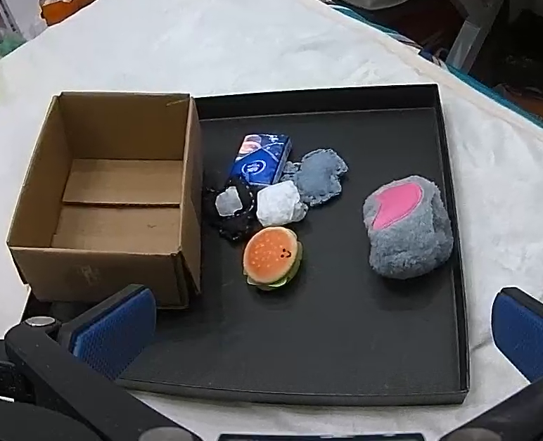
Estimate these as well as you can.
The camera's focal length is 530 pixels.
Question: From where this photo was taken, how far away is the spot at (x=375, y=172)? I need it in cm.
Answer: Its depth is about 49.1cm.

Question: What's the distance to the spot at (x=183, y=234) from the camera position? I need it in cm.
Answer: Roughly 39.9cm from the viewpoint.

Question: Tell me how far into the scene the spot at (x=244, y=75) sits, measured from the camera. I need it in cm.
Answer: 62.6cm.

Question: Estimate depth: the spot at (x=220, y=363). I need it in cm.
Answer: About 41.1cm.

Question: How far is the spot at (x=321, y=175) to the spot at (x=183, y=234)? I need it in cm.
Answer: Just about 15.1cm.

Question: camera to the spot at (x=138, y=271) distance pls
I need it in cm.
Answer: Looks like 38.5cm.

